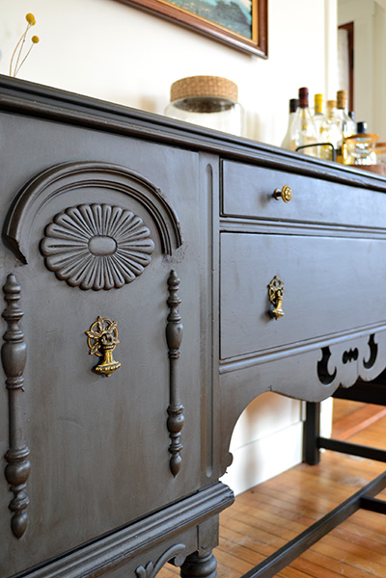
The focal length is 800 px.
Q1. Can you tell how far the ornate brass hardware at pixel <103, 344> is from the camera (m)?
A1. Approximately 1.035 m.

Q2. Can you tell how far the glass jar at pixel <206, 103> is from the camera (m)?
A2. Approximately 1.632 m.

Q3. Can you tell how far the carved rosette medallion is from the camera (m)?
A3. Approximately 1.028 m.

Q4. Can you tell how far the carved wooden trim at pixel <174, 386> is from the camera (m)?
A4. Approximately 1.117 m.

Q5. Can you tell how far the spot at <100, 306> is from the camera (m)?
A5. Approximately 1.040 m.

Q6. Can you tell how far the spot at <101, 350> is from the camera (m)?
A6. Approximately 1.036 m.

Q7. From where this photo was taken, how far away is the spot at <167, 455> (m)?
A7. Approximately 1.121 m.

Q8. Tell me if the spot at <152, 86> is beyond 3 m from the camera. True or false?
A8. False.

